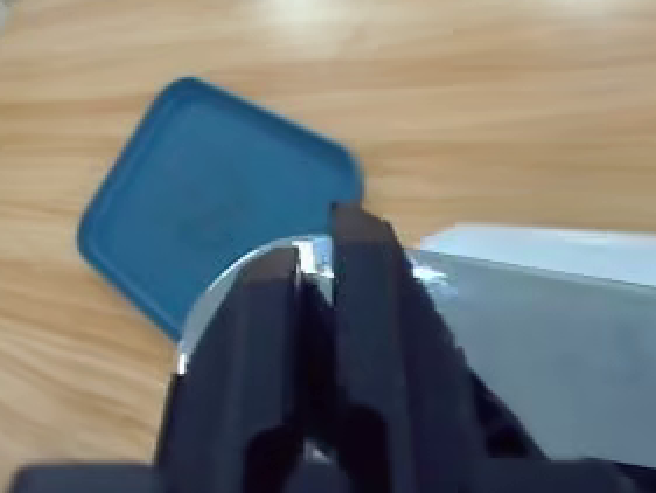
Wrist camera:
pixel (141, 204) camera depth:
508 mm
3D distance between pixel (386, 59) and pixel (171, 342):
224 mm
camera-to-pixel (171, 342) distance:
448 mm
